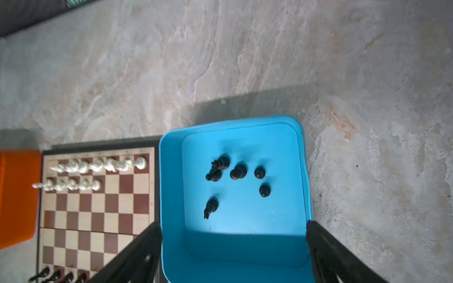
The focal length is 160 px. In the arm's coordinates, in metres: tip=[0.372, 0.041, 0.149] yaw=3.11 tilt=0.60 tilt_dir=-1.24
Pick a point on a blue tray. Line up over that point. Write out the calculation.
Blue tray: at (249, 240)
Spot straight below the gripper: (254, 184)
Error right in the image ≈ -0.009 m
Error up in the image ≈ -0.074 m
Image right, in the arm's axes = (cos(yaw), sin(yaw)) = (cos(3.11), sin(3.11)) = (-1.000, 0.032)
Image up, in the arm's axes = (-sin(yaw), cos(yaw)) = (-0.032, -1.000)
Move = error right * image right + error up * image up = -0.009 * (-1.000, 0.032) + (-0.074) * (-0.032, -1.000) = (0.011, 0.074) m
Target = tip + move = (0.372, 0.041) + (0.011, 0.074) = (0.383, 0.115) m
Distance to move = sqrt(0.011^2 + 0.074^2) = 0.075 m
Lined up to begin with (within 0.02 m)? 0.075 >= 0.02, so no
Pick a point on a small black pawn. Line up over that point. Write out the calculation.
Small black pawn: at (238, 173)
Spot straight below the gripper: (254, 184)
Error right in the image ≈ -0.020 m
Error up in the image ≈ 0.017 m
Image right, in the arm's axes = (cos(yaw), sin(yaw)) = (cos(3.11), sin(3.11)) = (-1.000, 0.032)
Image up, in the arm's axes = (-sin(yaw), cos(yaw)) = (-0.032, -1.000)
Move = error right * image right + error up * image up = -0.020 * (-1.000, 0.032) + 0.017 * (-0.032, -1.000) = (0.019, -0.018) m
Target = tip + move = (0.372, 0.041) + (0.019, -0.018) = (0.391, 0.023) m
Distance to move = sqrt(0.019^2 + (-0.018)^2) = 0.026 m
Lined up to begin with (within 0.02 m)? 0.026 >= 0.02, so no
